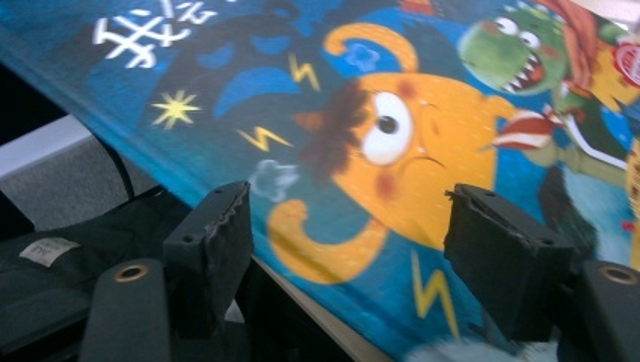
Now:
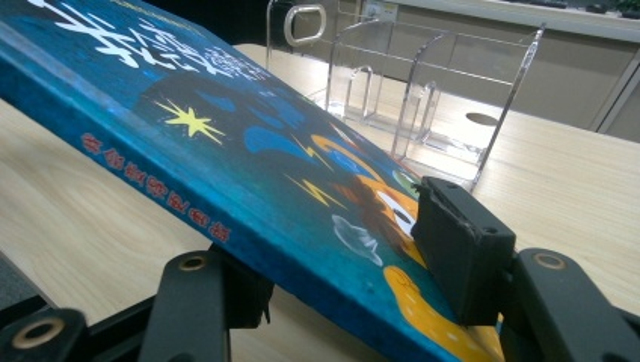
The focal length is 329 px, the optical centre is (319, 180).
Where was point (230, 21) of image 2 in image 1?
out of view
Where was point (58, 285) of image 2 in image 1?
hidden
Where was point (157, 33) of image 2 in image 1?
out of view
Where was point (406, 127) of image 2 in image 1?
out of view
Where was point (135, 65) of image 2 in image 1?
moved
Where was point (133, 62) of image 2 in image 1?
moved
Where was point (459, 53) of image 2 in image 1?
out of view
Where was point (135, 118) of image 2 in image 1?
moved
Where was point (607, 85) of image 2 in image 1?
out of view
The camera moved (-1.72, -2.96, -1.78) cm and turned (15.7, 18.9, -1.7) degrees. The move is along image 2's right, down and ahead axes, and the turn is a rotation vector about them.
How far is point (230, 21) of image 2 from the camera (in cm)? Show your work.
In image 1: out of view, so can't triangulate
Depth by eye: about 153.1 cm
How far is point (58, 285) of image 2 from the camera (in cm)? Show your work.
In image 1: hidden, so can't triangulate
Depth by eye: about 19.8 cm
